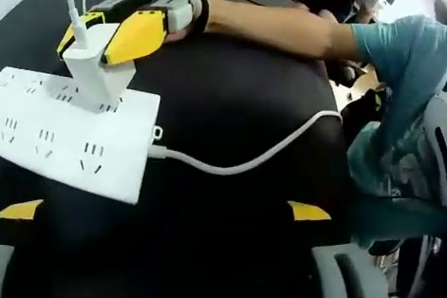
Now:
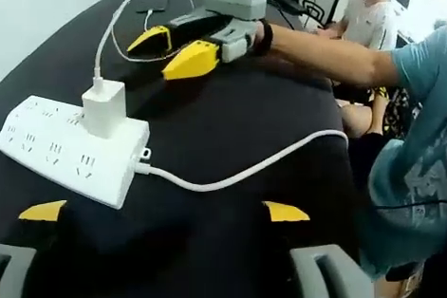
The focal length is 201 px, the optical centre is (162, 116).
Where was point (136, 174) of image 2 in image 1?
[149, 159]
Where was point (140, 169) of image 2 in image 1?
[156, 153]
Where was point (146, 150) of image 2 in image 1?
[157, 129]
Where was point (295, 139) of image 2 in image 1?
[303, 119]
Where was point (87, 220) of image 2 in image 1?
[96, 221]
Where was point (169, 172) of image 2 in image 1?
[188, 155]
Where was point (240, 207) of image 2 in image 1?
[261, 188]
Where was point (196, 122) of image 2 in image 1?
[207, 96]
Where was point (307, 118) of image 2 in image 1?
[309, 96]
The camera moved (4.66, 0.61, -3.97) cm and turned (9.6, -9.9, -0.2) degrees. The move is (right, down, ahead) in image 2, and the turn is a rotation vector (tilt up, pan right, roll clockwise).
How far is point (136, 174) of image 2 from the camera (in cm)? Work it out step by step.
Match in image 1: (149, 159)
Lens distortion: small
Corrected for the turn = (149, 159) rotated by (-9.6, 9.9, 0.2) degrees = (184, 196)
Shift in x = 184 − 136 = 48 px
Pixels from centre = 184 − 162 = 22 px
Depth = (focal length × move right − pixels from centre × move ahead) ÷ shift = (201 × 4.66 − 22 × (-3.97)) ÷ 48 = (936.66 − (-87.34)) ÷ 48 = 1024 ÷ 48 = 21.3 cm
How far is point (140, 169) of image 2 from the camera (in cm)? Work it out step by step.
Match in image 1: (156, 153)
Lens distortion: small
Corrected for the turn = (156, 153) rotated by (-9.6, 9.9, 0.2) degrees = (191, 190)
Shift in x = 191 − 140 = 51 px
Pixels from centre = 191 − 162 = 29 px
Depth = (focal length × move right − pixels from centre × move ahead) ÷ shift = (201 × 4.66 − 29 × (-3.97)) ÷ 51 = (936.66 − (-115.13)) ÷ 51 = 1051.79 ÷ 51 = 20.6 cm
